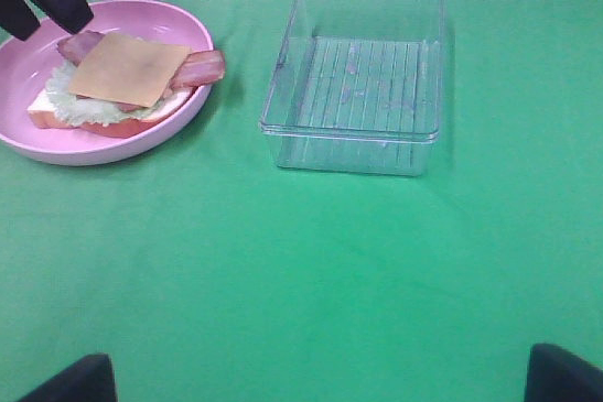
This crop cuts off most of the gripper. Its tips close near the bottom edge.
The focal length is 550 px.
Aligning the fingers with the sandwich, as seen in the wrist camera, takes a vertical move of 1.4 in up.
From the hand's current position, the sandwich is to the left.
The forward offset of the sandwich from the gripper's fingertips along the tool axis is 14.0 in.
